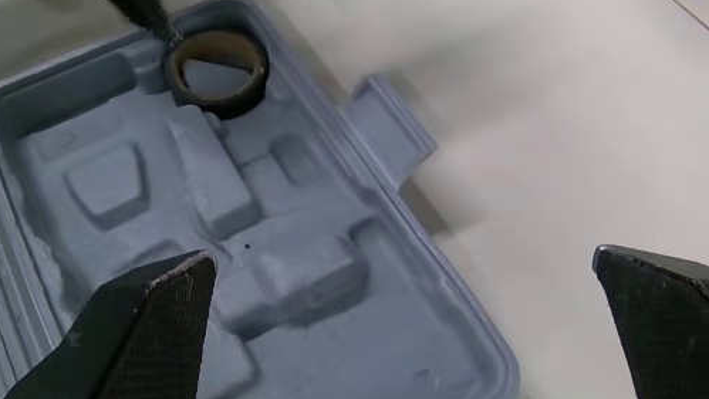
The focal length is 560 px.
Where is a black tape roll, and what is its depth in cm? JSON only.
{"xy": [222, 47], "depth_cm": 23.7}
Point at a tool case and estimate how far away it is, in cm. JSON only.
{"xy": [354, 359], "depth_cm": 17.5}
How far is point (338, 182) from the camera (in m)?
0.203
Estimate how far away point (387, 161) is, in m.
0.194
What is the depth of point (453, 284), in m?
0.182
